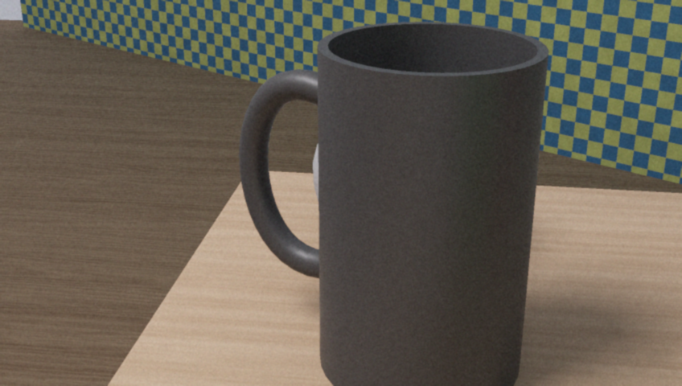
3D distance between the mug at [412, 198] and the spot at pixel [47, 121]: 3.331 metres
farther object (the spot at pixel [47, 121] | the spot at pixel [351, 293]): the spot at pixel [47, 121]
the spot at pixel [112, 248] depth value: 2.378 metres
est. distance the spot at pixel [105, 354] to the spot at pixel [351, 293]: 1.745 metres
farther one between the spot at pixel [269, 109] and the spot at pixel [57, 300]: the spot at pixel [57, 300]
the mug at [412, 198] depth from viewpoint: 0.244 metres
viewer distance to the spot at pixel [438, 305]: 0.257 metres
